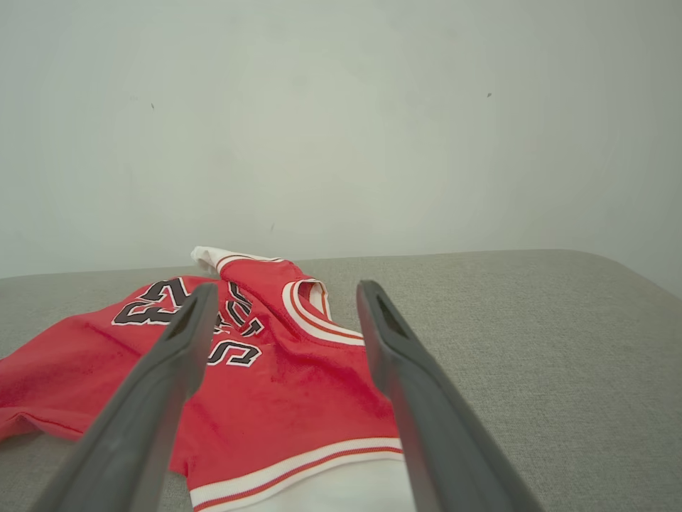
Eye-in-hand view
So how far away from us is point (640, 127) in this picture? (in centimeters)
It's about 60.7 centimetres away.
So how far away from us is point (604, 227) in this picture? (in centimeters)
It's about 67.3 centimetres away.
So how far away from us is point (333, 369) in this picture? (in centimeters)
It's about 27.0 centimetres away.
